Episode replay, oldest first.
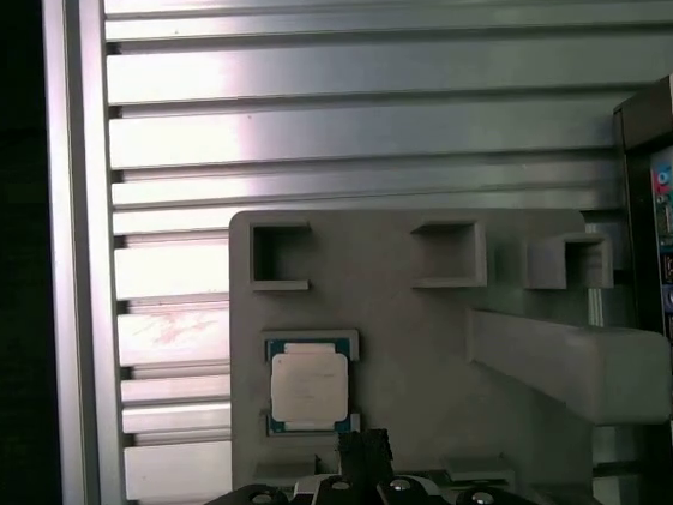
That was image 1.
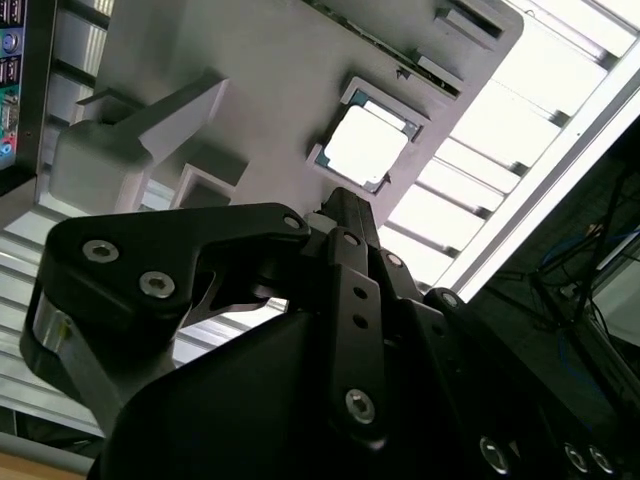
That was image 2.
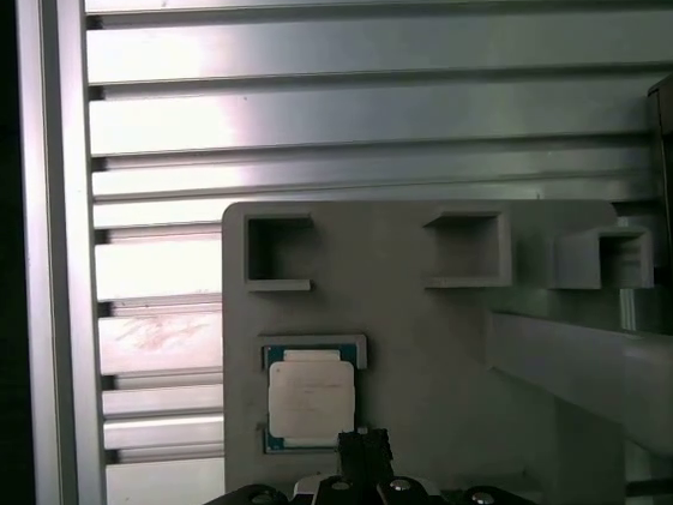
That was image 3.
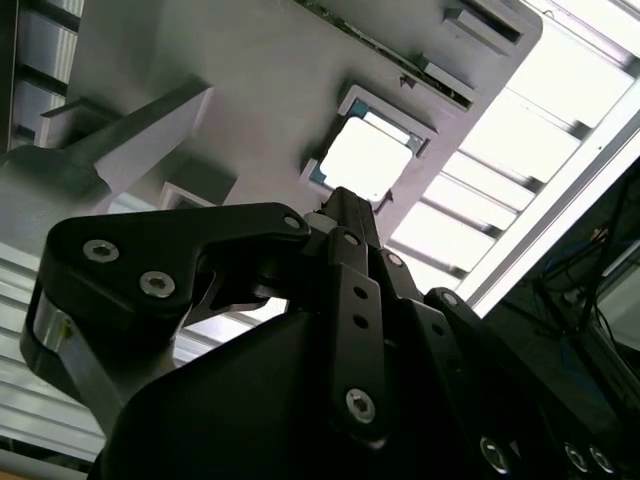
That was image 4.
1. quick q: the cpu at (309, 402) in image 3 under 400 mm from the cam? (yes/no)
yes
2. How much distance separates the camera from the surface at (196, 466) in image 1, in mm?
280 mm
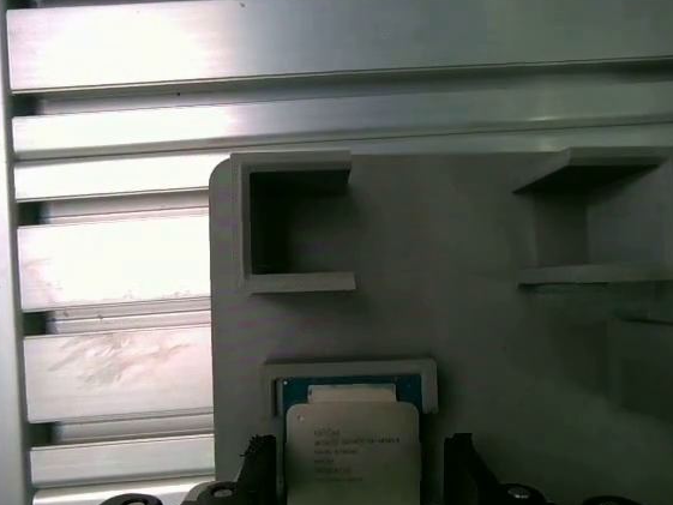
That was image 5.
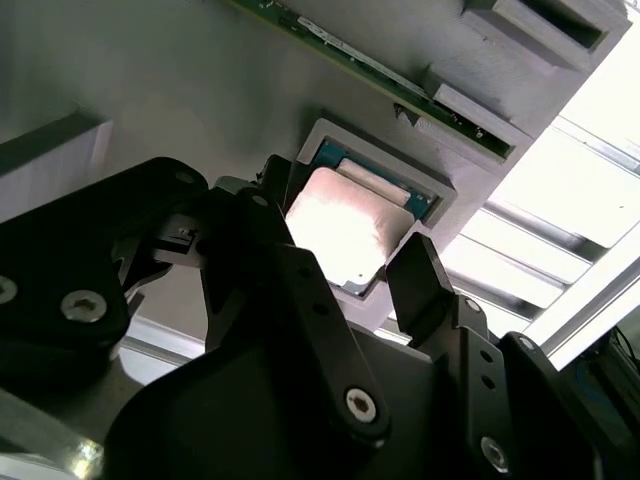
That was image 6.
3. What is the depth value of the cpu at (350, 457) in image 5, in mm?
148 mm
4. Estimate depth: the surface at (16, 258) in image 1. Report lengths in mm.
1087 mm
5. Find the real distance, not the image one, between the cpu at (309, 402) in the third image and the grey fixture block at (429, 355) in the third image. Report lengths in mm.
69 mm
